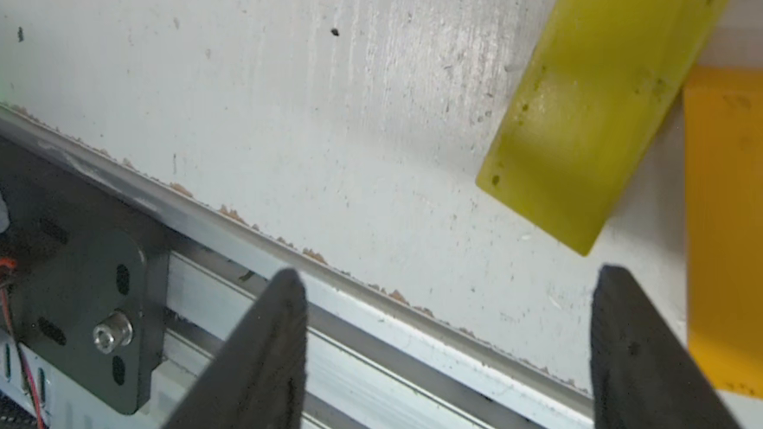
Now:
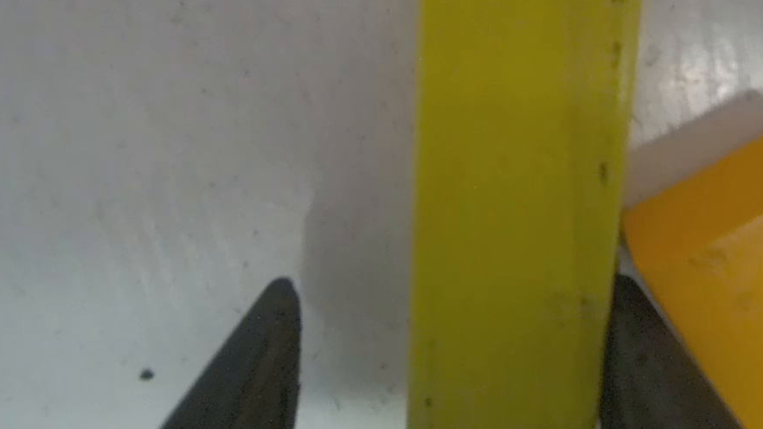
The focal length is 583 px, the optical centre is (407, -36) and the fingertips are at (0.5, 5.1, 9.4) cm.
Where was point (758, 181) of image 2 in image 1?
out of view
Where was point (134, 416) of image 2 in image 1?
[314, 58]
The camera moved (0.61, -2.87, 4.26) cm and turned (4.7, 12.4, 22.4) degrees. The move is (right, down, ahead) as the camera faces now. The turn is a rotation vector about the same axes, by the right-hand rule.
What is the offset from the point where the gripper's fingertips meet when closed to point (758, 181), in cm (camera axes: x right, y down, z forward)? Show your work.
Same point in image 1: out of view, so can't triangulate
Estimated depth: about 8.0 cm
Right of the camera: about 4.8 cm
Down from the camera: about 2.7 cm
Offset = (right, down, depth) - fingertips = (4.8, 2.7, 8.0) - (0.5, 5.1, 9.4) = (4.3, -2.4, -1.4) cm
If I closed now, would that point be between the fingertips? no
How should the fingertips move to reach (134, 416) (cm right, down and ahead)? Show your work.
Same point in image 1: (314, 58)
Lens distortion: small, but non-square pixels can throw off triangulation
Estimated depth: about 11.0 cm
Right of the camera: about -5.2 cm
Down from the camera: about 8.0 cm
Offset = (right, down, depth) - fingertips = (-5.2, 8.0, 11.0) - (0.5, 5.1, 9.4) = (-5.7, 2.9, 1.6) cm
If I closed now, would that point be between the fingertips? no
